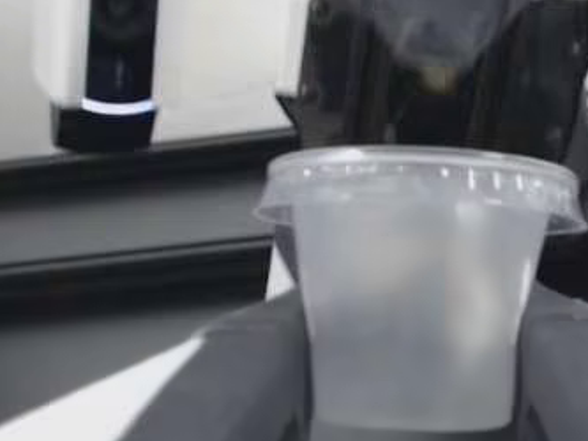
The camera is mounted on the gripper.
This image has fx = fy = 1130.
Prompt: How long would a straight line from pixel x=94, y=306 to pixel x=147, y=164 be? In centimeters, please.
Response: 18.7

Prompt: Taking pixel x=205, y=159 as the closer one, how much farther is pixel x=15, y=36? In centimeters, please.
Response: 13.7

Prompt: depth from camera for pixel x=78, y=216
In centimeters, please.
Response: 73.7

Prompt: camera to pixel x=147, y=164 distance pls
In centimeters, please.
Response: 78.3

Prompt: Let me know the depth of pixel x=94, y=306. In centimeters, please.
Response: 61.5

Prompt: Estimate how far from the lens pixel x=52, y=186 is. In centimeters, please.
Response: 79.5

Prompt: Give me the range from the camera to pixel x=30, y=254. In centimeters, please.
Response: 69.5

